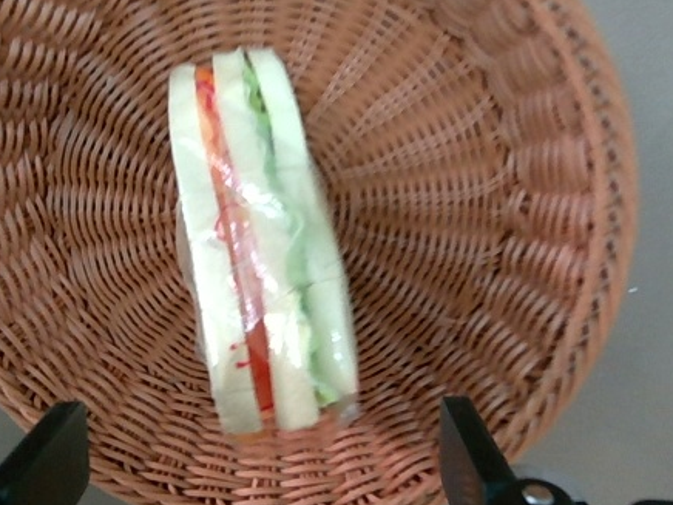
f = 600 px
Question: Is the sandwich at <266, 271>'s width bigger than 100 millimetres?
Answer: No

Question: Depth reading at the sandwich at <266, 271>? In mm, please. Digits only.
Answer: 198

